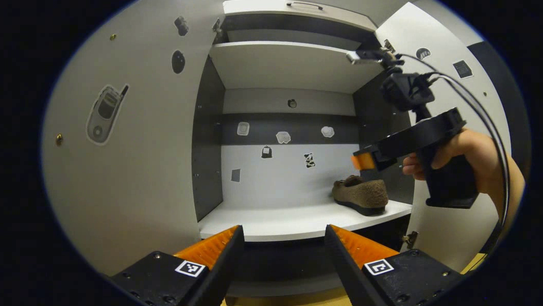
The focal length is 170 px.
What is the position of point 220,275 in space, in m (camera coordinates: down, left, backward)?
(0.085, 0.034, -0.071)

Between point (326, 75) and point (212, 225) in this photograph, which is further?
point (326, 75)

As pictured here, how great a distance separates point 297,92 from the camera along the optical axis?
0.54 m

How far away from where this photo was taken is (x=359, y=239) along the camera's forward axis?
100mm

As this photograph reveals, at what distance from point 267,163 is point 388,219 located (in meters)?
0.39

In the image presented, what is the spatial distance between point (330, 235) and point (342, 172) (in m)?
0.45

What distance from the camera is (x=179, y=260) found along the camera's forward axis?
6.7 cm

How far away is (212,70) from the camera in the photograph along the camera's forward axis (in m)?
0.37

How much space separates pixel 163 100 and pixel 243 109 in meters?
0.38

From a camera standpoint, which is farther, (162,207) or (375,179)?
(375,179)

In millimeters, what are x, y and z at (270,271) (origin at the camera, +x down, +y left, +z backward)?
(342, 9, -318)

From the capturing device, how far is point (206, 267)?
68 mm

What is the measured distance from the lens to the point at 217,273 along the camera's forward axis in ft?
0.23

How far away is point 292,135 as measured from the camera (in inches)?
20.89

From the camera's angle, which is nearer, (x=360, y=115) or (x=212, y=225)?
(x=212, y=225)

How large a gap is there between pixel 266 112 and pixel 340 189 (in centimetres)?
35.6

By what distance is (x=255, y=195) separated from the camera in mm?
514
